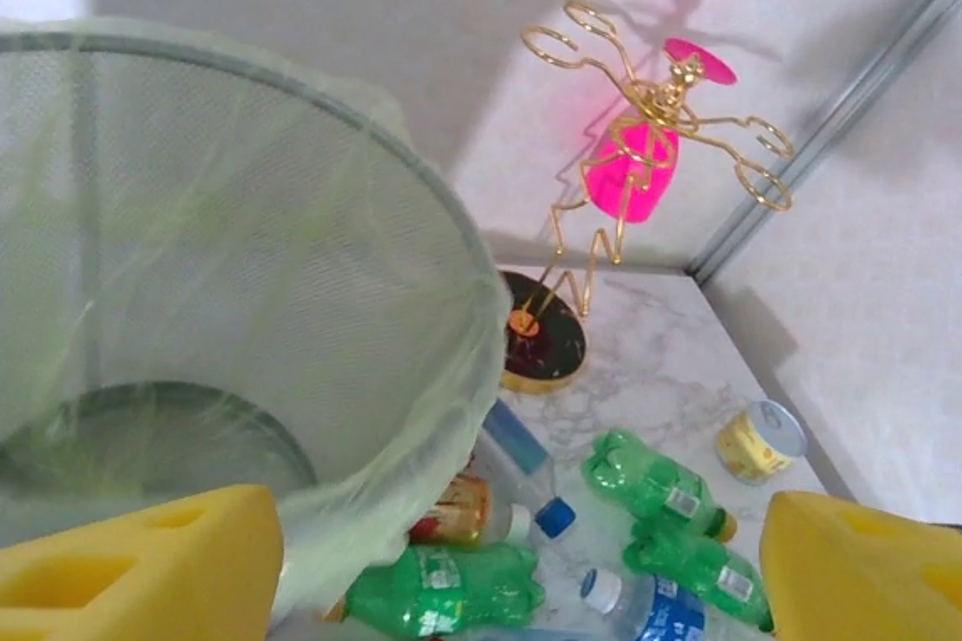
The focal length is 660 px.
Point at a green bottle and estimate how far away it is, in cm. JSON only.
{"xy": [627, 472], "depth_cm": 58.6}
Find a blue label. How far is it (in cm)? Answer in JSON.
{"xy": [672, 635], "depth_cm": 49.0}
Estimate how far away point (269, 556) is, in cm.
9.3
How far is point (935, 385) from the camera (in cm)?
72.9
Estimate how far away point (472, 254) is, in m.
0.32
